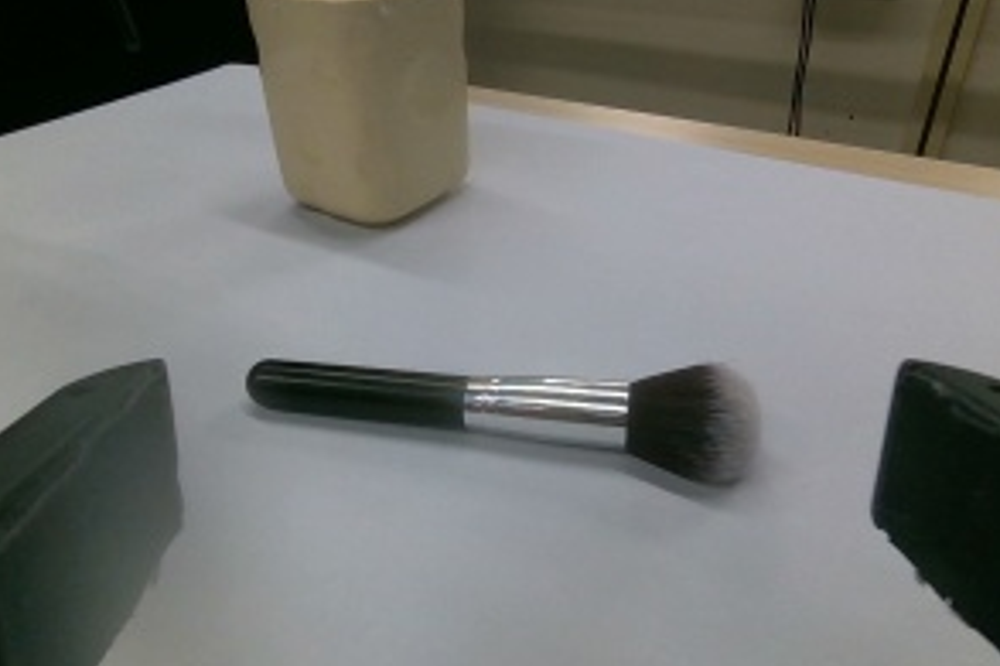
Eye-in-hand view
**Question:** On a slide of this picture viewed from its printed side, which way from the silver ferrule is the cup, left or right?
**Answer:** Left.

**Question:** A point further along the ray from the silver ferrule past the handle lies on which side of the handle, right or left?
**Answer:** Left.

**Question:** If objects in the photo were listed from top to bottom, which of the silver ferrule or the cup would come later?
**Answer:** The silver ferrule.

